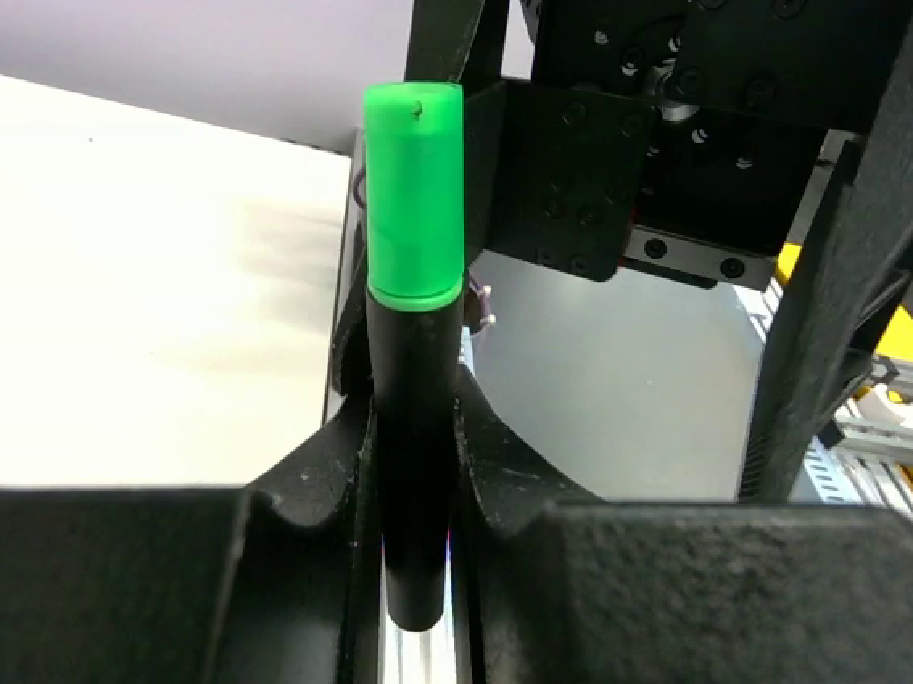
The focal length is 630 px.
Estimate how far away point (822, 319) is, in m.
0.11
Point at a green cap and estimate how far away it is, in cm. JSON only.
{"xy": [414, 119], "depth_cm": 8.9}
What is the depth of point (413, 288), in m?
0.10
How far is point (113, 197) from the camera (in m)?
0.60
